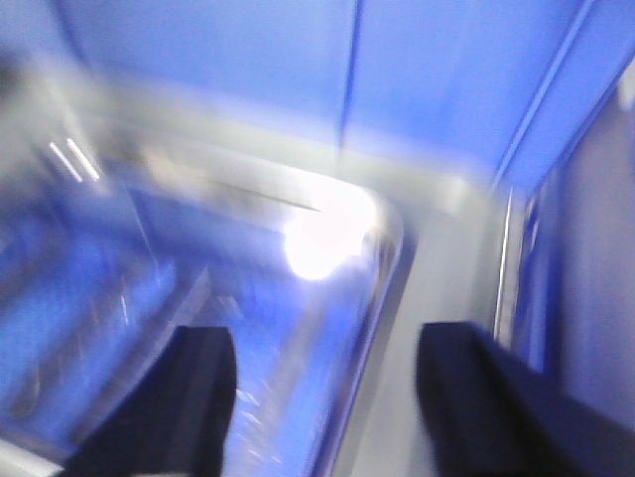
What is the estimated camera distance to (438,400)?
0.095m

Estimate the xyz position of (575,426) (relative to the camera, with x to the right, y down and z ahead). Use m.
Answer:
(0.038, 0.030, 0.072)

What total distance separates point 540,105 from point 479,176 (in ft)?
0.171

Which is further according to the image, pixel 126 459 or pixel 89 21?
pixel 89 21

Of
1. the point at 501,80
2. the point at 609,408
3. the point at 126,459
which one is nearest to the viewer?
the point at 126,459

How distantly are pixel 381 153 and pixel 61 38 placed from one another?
0.227 m

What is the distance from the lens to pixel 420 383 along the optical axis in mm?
114

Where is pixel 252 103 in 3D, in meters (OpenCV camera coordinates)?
(-0.042, -0.078, 0.318)

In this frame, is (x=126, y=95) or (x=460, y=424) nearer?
(x=460, y=424)

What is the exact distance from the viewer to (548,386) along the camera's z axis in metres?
0.086

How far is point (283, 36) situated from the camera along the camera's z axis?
278 millimetres

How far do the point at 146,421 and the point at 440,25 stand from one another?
24.3 centimetres

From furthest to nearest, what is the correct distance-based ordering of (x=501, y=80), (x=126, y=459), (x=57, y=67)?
(x=57, y=67), (x=501, y=80), (x=126, y=459)

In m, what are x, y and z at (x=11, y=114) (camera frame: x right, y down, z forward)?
(-0.222, -0.079, 0.353)

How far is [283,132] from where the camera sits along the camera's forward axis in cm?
33.1

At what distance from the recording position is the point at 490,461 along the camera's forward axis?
0.073m

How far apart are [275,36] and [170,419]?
0.244m

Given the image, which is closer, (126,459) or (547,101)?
(126,459)

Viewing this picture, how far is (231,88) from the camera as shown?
1.034ft

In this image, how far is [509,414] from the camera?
8.0 cm

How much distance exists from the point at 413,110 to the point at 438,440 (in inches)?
9.05

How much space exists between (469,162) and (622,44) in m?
0.096

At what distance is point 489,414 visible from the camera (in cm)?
8.3
